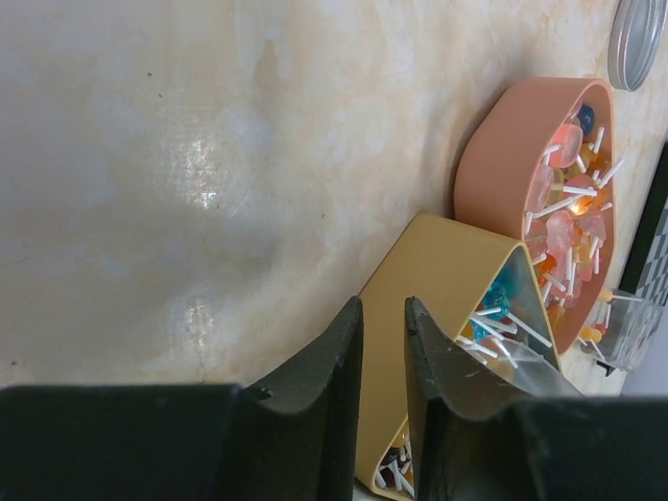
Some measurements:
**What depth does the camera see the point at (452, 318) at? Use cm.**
~17.0 cm

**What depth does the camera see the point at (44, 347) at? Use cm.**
~12.3 cm

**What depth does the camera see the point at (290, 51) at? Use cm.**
~14.2 cm

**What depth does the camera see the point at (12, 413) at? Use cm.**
~3.5 cm

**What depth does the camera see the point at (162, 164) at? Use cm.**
~12.8 cm

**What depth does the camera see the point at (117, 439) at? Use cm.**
~3.3 cm

